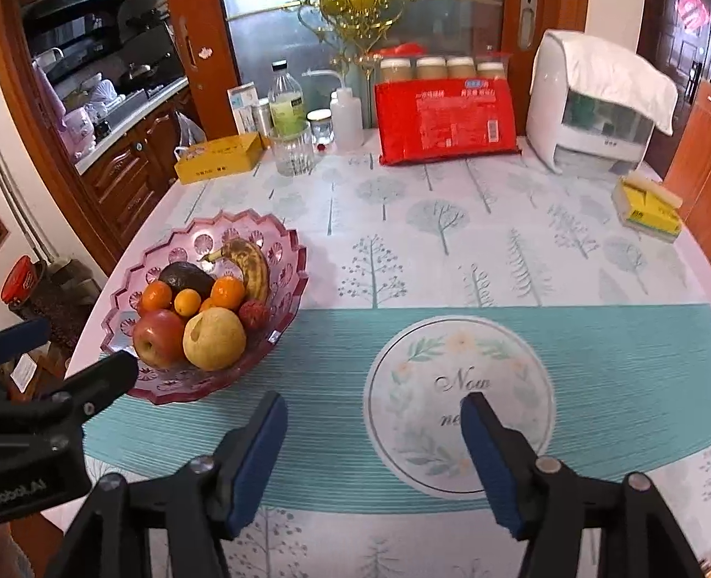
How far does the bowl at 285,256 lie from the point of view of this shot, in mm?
about 395 mm

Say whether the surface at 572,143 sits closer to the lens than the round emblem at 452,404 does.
no

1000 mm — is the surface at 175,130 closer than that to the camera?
no

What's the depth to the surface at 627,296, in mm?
about 369 mm

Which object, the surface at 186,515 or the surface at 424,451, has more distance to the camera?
the surface at 424,451

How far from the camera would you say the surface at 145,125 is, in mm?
about 1326 mm

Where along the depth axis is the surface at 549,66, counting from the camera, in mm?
about 450 mm

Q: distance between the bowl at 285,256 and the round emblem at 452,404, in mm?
about 252 mm

